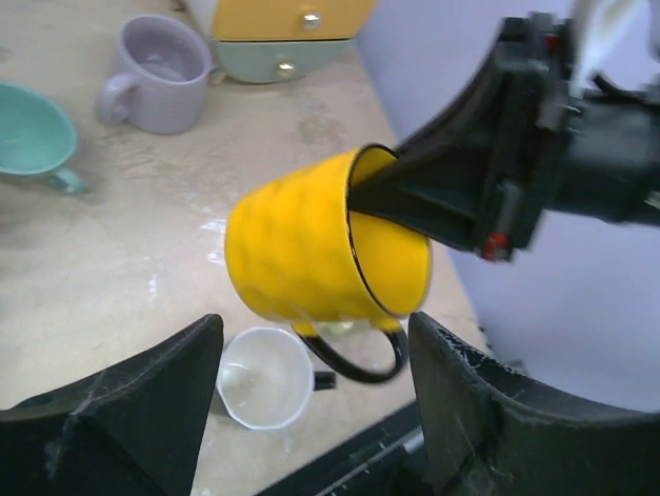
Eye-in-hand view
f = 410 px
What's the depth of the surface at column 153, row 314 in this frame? 41.8cm
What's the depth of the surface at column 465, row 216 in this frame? 20.4cm
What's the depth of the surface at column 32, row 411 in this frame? 6.6cm
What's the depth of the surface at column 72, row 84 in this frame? 46.2cm
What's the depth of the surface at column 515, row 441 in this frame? 6.0cm
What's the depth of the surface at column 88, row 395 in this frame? 7.7cm
